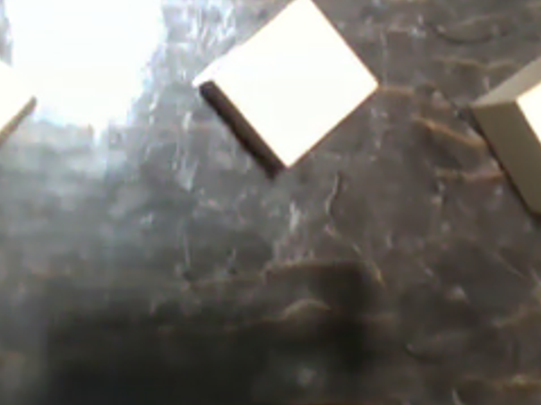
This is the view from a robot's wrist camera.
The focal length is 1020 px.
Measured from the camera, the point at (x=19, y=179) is 45.7 cm away.
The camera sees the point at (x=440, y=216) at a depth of 49.2 cm.
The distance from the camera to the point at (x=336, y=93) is 43.0 cm.
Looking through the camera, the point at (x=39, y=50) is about 45.6 cm away.
